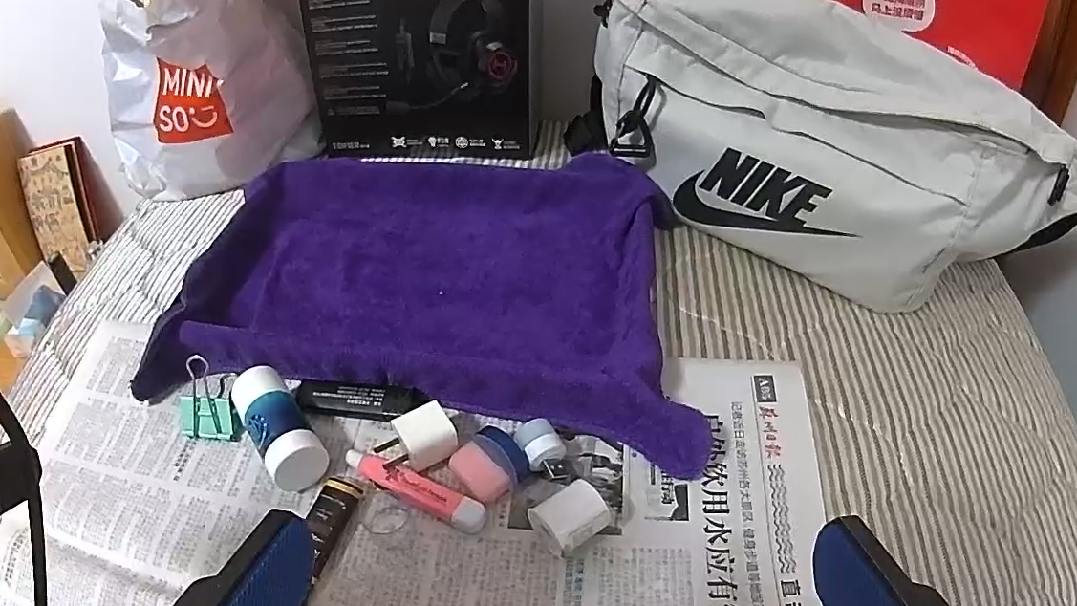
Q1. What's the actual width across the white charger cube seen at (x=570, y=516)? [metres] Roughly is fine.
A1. 0.04

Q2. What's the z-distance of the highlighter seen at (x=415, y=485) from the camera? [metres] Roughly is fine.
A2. 0.30

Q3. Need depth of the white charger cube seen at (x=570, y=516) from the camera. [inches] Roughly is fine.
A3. 11

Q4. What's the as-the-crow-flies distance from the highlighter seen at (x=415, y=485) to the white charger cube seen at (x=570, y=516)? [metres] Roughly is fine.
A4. 0.09

